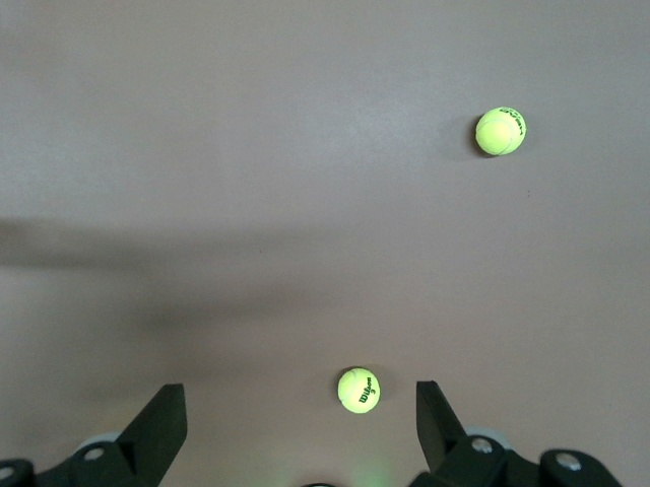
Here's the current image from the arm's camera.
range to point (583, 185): 61.2 centimetres
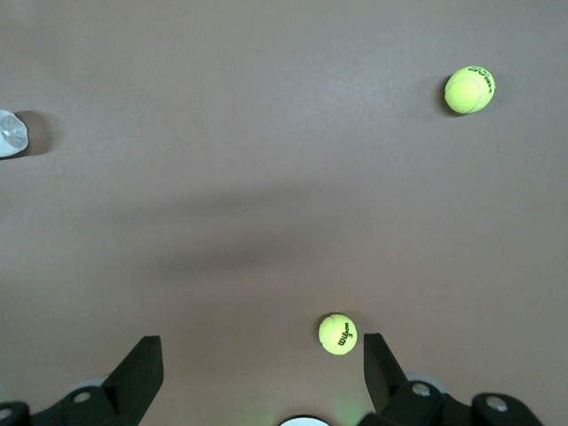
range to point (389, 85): 54.7 centimetres
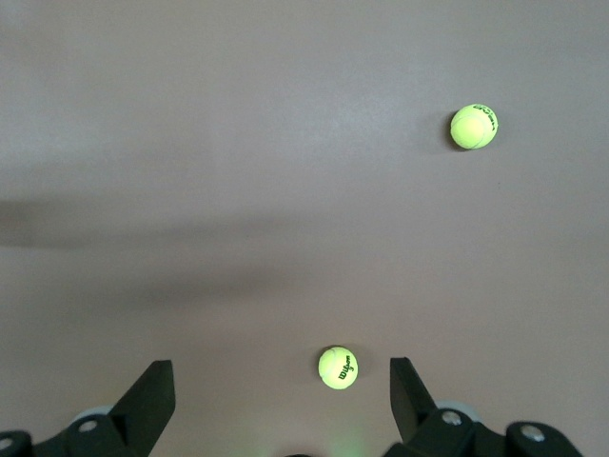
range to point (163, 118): 59.1 centimetres
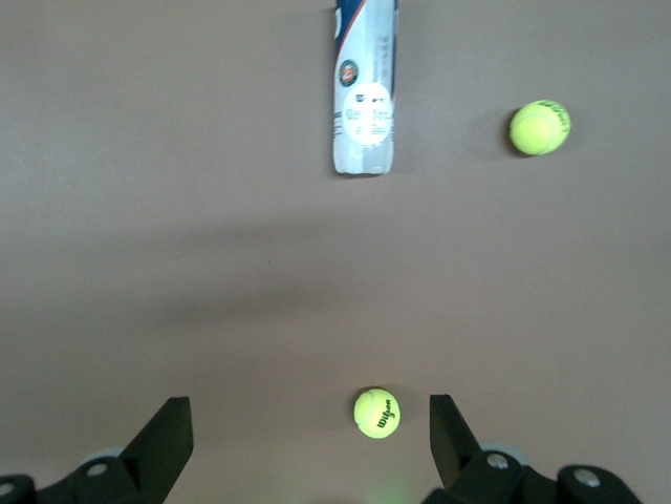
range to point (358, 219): 57.3 centimetres
